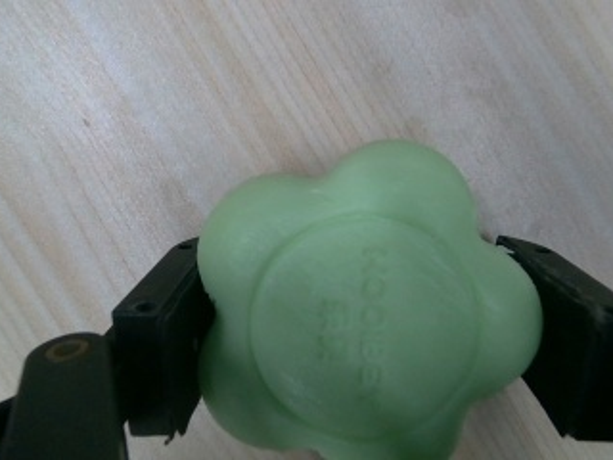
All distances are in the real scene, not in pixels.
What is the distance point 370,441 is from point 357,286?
25 millimetres

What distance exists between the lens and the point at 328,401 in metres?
0.065

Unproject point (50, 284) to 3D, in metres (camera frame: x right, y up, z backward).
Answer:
(-0.064, -0.014, -0.106)

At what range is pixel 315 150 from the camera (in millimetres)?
101

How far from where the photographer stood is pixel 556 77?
9.8 cm

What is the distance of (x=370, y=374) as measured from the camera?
0.210ft

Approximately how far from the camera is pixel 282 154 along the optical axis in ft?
0.332

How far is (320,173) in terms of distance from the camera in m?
0.101

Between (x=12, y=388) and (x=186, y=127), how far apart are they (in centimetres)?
8.2

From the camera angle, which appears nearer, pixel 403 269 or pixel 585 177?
pixel 403 269

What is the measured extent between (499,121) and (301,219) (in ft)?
0.206

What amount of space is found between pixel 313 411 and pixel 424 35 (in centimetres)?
8.5

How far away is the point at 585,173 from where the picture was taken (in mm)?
100

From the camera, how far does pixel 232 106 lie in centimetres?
10.0

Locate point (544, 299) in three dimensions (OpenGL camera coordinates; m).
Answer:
(0.044, -0.013, -0.075)

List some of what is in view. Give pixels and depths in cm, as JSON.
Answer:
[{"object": "green flower-shaped soap", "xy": [361, 307], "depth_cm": 6.3}]

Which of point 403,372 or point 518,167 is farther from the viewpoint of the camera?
point 518,167
